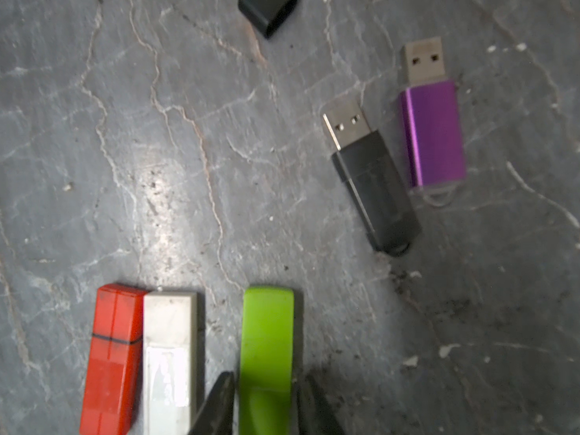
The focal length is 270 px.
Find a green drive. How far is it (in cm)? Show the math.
Pixel: (266, 325)
Edge pixels: (239, 371), (292, 374)
Size in pixels = √((292 − 239)² + (374 − 371)²) = 53 px
Actual size ≈ 1.8 cm
Distance = focal length × actual size ÷ size in pixels = 270 × 1.8 ÷ 53 = 9.2 cm
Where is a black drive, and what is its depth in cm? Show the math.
Pixel: (376, 190)
Edge pixels: (338, 106), (403, 253)
Size in pixels = √((403 − 338)² + (253 − 106)²) = 161 px
Actual size ≈ 5.4 cm
Distance = focal length × actual size ÷ size in pixels = 270 × 5.4 ÷ 161 = 9.1 cm
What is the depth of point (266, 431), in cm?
8.9
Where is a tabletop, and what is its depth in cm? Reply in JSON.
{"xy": [28, 161], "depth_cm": 10.5}
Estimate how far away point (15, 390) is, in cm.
10.9
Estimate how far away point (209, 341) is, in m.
0.10
